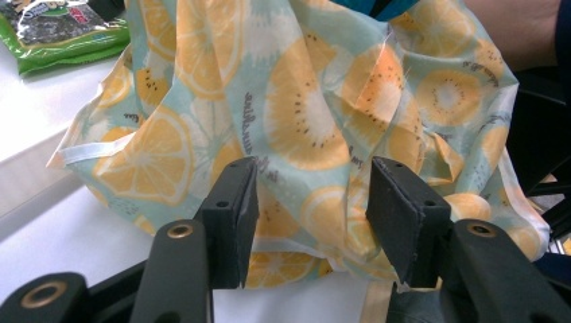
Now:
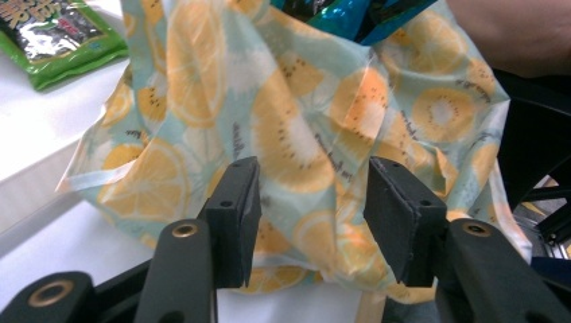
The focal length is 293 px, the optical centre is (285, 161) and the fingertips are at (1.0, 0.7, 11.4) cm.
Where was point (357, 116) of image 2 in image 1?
[371, 97]
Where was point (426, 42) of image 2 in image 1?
[432, 24]
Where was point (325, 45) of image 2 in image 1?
[339, 18]
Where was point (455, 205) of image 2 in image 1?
[467, 188]
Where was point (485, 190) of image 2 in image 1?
[495, 174]
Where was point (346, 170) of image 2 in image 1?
[356, 155]
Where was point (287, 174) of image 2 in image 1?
[298, 151]
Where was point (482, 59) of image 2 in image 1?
[490, 41]
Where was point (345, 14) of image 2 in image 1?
out of view
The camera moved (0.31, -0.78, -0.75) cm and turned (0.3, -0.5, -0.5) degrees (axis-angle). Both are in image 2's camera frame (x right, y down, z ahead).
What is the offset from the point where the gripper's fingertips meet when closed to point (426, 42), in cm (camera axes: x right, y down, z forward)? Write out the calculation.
Match in image 1: (432, 24)
Lens distortion: small
With the camera's turn undone = (432, 24) rotated by (-0.3, 0.5, 0.5) degrees = (436, 27)
Disparity in y = 27 - 42 = -15 px
Pixels from centre = 27 - 161 = -134 px
Depth = (focal length × move down - pixels from centre × move ahead) / disparity = (293 × (-0.78) - (-134) × (-0.75)) / (-15) = (-228.54 - 100.5) / (-15) = -329.04 / (-15) = 21.9 cm
Right of the camera = (x - centre x) × depth / focal length = (426 - 285) × 21.9 / 293 = 10.5 cm
Down from the camera = (y - centre y) × depth / focal length = (42 - 161) × 21.9 / 293 = -8.9 cm
From the fingertips = (right, down, depth) - fingertips = (10.5, -8.9, 21.9) - (1.0, 0.7, 11.4) = (9.5, -9.6, 10.5) cm
Would the fingertips close on that exact spot? no
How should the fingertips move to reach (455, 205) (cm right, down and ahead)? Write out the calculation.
Match in image 1: (467, 188)
Lens distortion: small
With the camera's turn undone = (467, 188) rotated by (-0.3, 0.5, 0.5) degrees = (470, 191)
Disparity in x = 470 - 455 = 15 px
Pixels from centre = 470 - 285 = 185 px
Depth = (focal length × move right - pixels from centre × move ahead) / disparity = (293 × 0.31 - 185 × (-0.75)) / 15 = (90.83 - (-138.75)) / 15 = 229.58 / 15 = 15.3 cm
Right of the camera = (x - centre x) × depth / focal length = (455 - 285) × 15.3 / 293 = 8.9 cm
Down from the camera = (y - centre y) × depth / focal length = (205 - 161) × 15.3 / 293 = 2.3 cm
From the fingertips = (right, down, depth) - fingertips = (8.9, 2.3, 15.3) - (1.0, 0.7, 11.4) = (7.9, 1.6, 3.9) cm
Would the fingertips close on that exact spot? no
